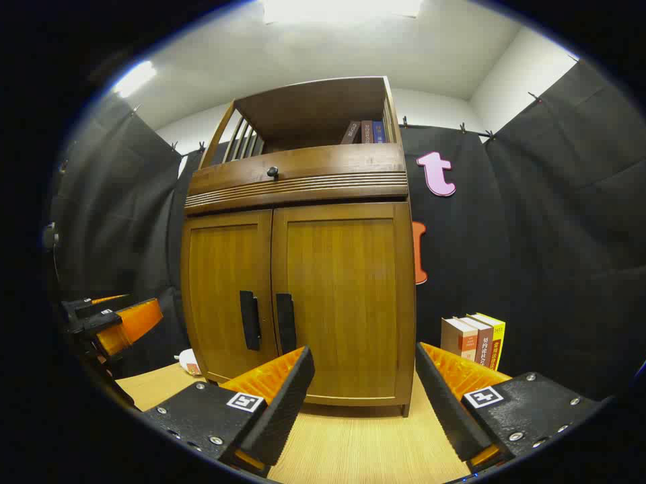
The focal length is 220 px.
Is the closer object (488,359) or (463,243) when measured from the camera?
(488,359)

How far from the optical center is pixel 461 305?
0.821m

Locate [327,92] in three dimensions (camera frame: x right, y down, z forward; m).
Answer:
(-0.017, -0.654, 0.643)

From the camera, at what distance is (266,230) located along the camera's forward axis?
48.0 centimetres

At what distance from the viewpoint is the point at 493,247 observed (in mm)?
825

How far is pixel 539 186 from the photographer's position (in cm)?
60.1

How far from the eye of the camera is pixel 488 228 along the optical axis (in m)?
0.849

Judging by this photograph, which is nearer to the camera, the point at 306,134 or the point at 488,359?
the point at 488,359

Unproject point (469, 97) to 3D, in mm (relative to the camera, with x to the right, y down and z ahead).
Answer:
(1431, -1802, 1366)

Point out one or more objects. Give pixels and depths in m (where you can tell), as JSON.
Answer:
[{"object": "light wooden table", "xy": [367, 436]}, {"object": "brown wooden shoe cabinet", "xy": [305, 290], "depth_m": 0.432}, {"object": "round knob", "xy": [272, 173], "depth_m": 0.470}]

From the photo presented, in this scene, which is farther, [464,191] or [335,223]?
[464,191]

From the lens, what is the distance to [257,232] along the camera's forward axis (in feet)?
1.591

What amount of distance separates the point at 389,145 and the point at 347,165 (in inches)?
4.66

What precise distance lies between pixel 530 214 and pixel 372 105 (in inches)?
37.36

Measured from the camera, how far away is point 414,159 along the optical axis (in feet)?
3.295

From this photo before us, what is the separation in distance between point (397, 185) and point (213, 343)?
2.099 feet

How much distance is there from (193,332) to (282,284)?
1.153 ft

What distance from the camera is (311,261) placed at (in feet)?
1.439
